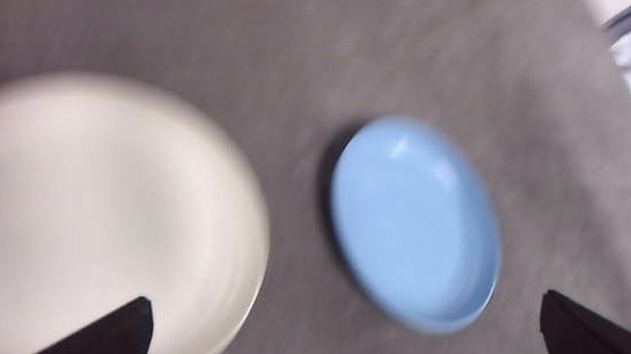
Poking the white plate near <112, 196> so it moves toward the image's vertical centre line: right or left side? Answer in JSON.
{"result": "left"}
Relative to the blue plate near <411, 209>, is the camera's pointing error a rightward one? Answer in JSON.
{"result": "no"}
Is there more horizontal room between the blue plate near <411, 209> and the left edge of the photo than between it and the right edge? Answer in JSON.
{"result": "yes"}
